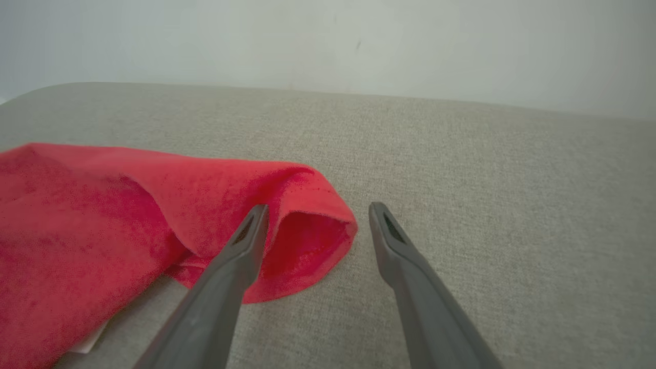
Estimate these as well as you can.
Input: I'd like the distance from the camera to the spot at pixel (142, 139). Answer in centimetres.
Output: Approximately 23.5 cm.
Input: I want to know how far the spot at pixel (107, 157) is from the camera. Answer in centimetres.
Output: Approximately 11.8 cm.
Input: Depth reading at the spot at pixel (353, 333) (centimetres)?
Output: Approximately 10.9 cm.
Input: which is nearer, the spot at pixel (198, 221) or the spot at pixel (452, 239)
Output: The spot at pixel (198, 221).
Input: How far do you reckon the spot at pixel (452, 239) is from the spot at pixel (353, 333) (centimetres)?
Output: Approximately 7.0 cm.
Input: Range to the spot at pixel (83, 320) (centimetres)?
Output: Approximately 10.3 cm.
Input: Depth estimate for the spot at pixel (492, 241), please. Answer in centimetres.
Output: Approximately 12.9 cm.
